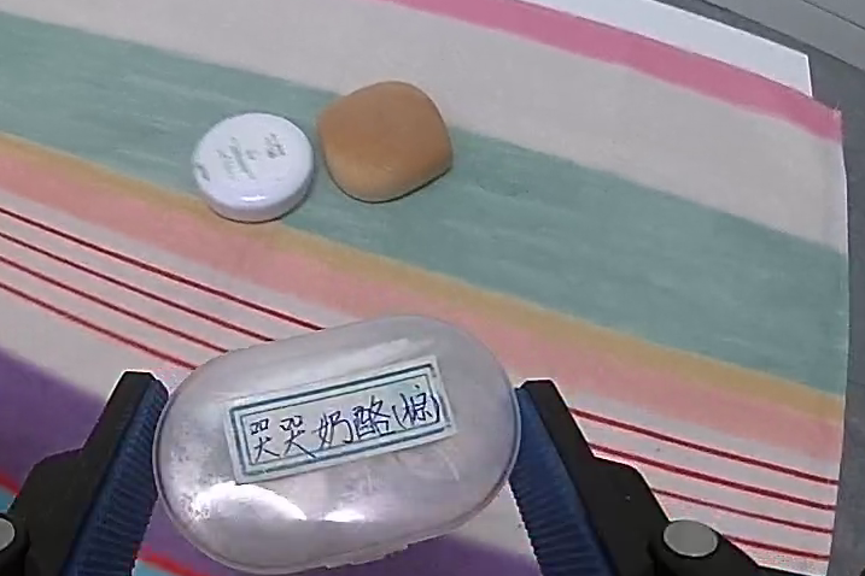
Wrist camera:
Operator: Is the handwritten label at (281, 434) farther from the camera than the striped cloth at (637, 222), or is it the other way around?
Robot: the striped cloth
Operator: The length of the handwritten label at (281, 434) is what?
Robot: 34 millimeters
